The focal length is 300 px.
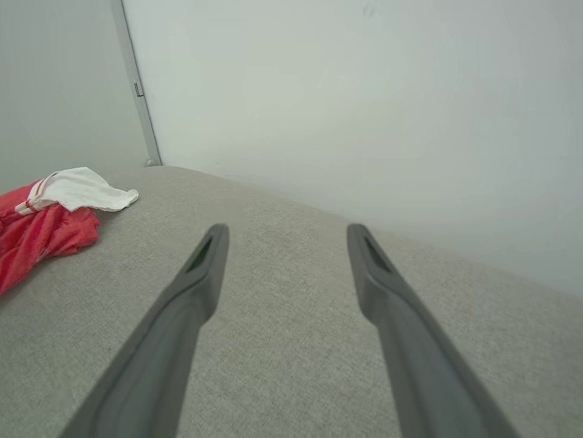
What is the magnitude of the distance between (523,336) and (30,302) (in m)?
0.428

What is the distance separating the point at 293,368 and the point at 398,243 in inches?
8.32

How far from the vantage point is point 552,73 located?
1.136 feet

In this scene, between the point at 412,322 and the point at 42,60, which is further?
the point at 42,60

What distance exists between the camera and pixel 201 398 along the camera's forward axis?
0.191 meters

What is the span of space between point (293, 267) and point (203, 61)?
57.3 centimetres

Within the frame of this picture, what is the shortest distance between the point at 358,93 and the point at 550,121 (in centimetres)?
26.2

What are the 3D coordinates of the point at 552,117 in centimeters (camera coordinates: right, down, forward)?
(32.5, -12.7, 36.3)

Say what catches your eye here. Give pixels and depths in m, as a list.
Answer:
- garment (6, 237): 0.287 m

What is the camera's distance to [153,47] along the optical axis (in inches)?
28.99

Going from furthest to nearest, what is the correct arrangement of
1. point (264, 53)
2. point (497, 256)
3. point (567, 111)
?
1. point (264, 53)
2. point (497, 256)
3. point (567, 111)

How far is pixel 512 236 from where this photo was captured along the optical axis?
0.444m

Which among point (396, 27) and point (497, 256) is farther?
point (497, 256)

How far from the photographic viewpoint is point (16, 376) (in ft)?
0.661

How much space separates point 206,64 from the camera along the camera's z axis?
658 mm

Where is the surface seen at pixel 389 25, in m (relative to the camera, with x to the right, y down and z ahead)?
(0.142, -0.280, 0.424)

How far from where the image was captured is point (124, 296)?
26.5 centimetres

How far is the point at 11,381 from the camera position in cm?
19.8
